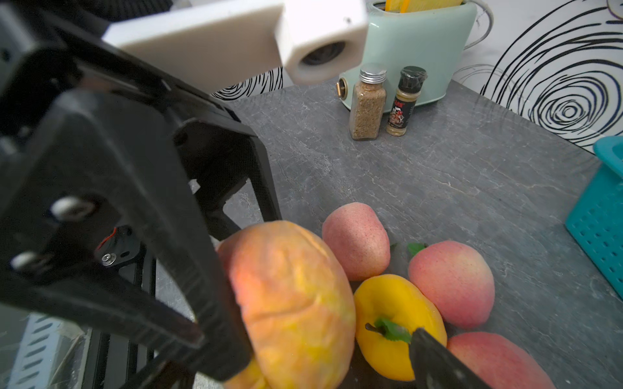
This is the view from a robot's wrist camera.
[request] how far away is the yellow peach seen at [394, 313] from the camera in this shot
Say it as you would aloud.
[reply] eighteen centimetres
[request] Would you say point [150, 36] is behind point [331, 134], depth-wise, from the camera's view? Reply YES or NO.
[reply] NO
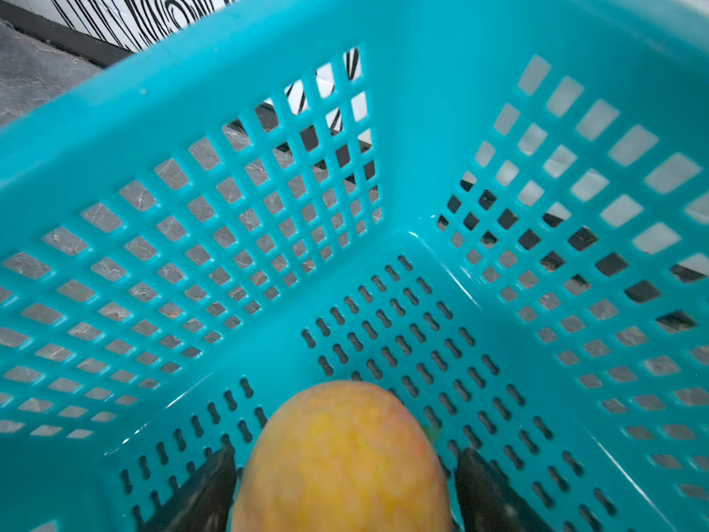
[request] how far away is point [112, 145] from the camera in this shot
Say it as you would aloud.
[reply] seven centimetres
[request] Would you say point [40, 144] is behind point [637, 256], depth-wise, from the camera's view? Reply YES or NO.
[reply] NO
